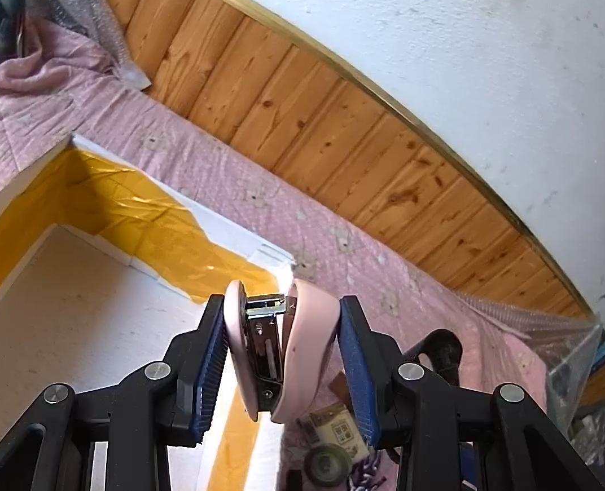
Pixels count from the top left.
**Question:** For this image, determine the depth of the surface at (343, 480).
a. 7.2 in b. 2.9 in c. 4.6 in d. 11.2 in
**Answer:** d

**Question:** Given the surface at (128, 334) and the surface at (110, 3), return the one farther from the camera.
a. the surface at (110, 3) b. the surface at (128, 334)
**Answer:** a

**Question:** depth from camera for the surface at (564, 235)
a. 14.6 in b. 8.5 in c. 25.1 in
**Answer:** c

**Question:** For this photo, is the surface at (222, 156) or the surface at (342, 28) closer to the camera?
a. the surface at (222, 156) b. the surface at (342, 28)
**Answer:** b

